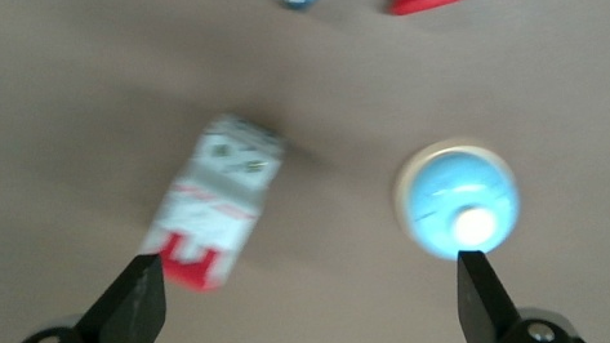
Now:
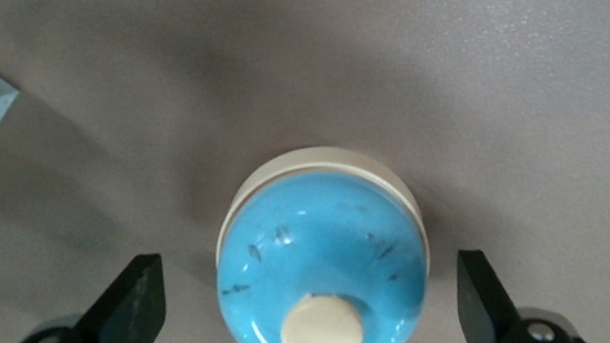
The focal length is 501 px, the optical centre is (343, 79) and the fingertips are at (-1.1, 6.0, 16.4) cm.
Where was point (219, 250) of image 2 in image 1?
[405, 199]
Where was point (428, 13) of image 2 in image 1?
[496, 62]
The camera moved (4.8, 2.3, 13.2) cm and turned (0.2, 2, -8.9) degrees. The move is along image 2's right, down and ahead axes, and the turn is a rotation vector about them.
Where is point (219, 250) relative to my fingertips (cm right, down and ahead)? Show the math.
Same point in image 1: (405, 199)
Lens distortion: small
Corrected for the turn = (405, 199) rotated by (-0.2, -2, 8.9) degrees = (368, 207)
Parallax in x = 368 − 219 = 149 px
Pixels from centre = 368 − 343 = 25 px
Depth = (focal length × move right − pixels from centre × move ahead) / parallax = (501 × 4.8 − 25 × 13.2) / 149 = (2404.8 − 330) / 149 = 2074.8 / 149 = 13.9 cm
Right of the camera = (x − centre x) × depth / focal length = (219 − 343) × 13.9 / 501 = -3.4 cm
Down from the camera = (y − centre y) × depth / focal length = (250 − 79) × 13.9 / 501 = 4.7 cm
From the fingertips = (right, down, depth) − fingertips = (-3.4, 4.7, 13.9) − (-1.1, 6.0, 16.4) = (-2.3, -1.3, -2.5) cm
Would closing now pinch that exact spot? maybe
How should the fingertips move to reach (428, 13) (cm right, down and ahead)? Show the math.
Same point in image 1: (496, 62)
Lens distortion: small
Corrected for the turn = (496, 62) rotated by (-0.2, -2, 8.9) degrees = (478, 86)
Parallax in y = 86 − 13 = 73 px
Pixels from centre = 86 − 79 = 7 px
Depth = (focal length × move down − pixels from centre × move ahead) / parallax = (501 × 2.3 − 7 × 13.2) / 73 = (1152.3 − 92.4) / 73 = 1059.9 / 73 = 14.5 cm
Right of the camera = (x − centre x) × depth / focal length = (428 − 343) × 14.5 / 501 = 2.5 cm
Down from the camera = (y − centre y) × depth / focal length = (13 − 79) × 14.5 / 501 = -1.9 cm
From the fingertips = (right, down, depth) − fingertips = (2.5, -1.9, 14.5) − (-1.1, 6.0, 16.4) = (3.6, -7.9, -1.9) cm
Would closing now pinch that exact spot? no
